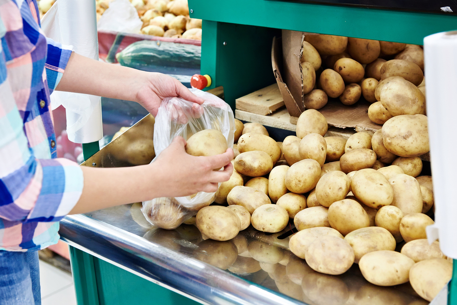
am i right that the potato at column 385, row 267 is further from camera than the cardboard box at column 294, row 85 No
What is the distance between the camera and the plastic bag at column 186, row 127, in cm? 120.4 centimetres
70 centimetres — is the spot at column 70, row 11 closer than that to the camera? No
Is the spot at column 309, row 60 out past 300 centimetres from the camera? No
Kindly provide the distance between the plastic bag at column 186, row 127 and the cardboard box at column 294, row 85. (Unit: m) 0.347 metres
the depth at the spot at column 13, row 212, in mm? 845 millimetres
